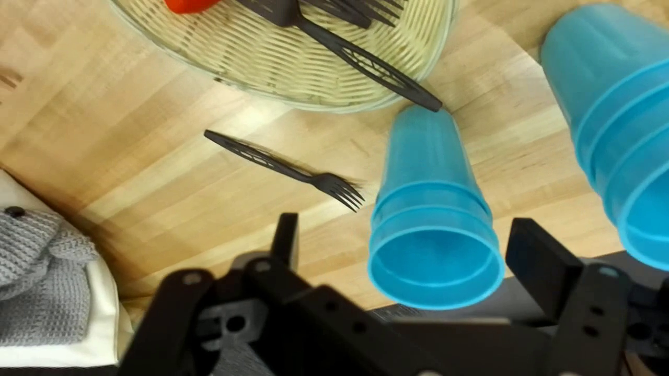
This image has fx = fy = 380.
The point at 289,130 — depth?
The depth is 35.6 centimeters.
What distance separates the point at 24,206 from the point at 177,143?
Approximately 21.7 centimeters.
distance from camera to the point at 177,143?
It's roughly 38.5 centimeters from the lens.
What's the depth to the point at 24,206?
44.1 centimeters, roughly.
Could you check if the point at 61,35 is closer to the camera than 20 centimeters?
no
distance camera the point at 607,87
It's roughly 17.5 centimeters from the lens.
